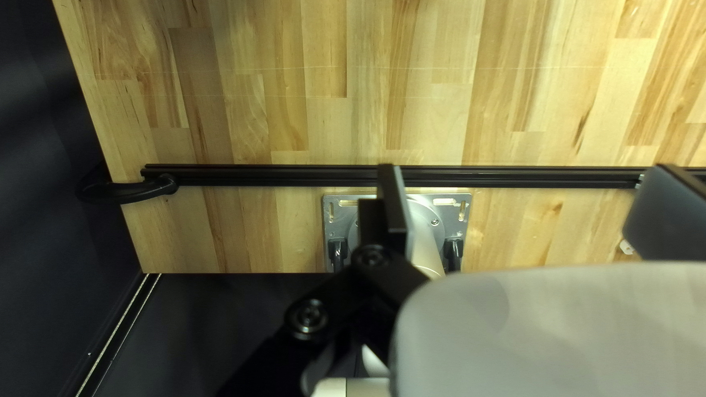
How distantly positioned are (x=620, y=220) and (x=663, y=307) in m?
0.574

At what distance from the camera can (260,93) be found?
0.461 metres

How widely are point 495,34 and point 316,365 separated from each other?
42.4 centimetres

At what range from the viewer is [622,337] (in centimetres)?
6.6

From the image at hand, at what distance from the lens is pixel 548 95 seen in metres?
0.466

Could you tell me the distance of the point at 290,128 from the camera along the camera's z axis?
0.484m

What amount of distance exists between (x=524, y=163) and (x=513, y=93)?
0.093 meters

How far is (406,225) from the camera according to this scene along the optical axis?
0.109 metres

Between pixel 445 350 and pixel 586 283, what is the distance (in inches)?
1.18

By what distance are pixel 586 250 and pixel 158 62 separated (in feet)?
1.932

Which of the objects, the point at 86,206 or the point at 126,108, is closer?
the point at 126,108

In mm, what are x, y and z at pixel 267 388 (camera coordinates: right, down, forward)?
(-17, 37, 82)

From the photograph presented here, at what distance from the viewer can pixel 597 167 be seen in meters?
0.516

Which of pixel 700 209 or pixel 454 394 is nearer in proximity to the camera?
pixel 454 394

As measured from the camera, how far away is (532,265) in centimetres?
59.9

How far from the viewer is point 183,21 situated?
42.0 cm

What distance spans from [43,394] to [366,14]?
0.667 meters

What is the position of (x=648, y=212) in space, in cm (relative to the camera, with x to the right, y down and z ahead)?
(9.7, 0.5, 14.1)

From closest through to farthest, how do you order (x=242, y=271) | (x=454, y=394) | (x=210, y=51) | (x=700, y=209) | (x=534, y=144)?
1. (x=454, y=394)
2. (x=700, y=209)
3. (x=210, y=51)
4. (x=534, y=144)
5. (x=242, y=271)

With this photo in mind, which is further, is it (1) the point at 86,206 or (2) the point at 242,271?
(1) the point at 86,206

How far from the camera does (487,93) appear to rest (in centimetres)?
46.4

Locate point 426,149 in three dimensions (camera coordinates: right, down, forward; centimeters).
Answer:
(8.7, -5.9, 50.1)

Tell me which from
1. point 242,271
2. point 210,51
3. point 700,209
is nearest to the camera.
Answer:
point 700,209
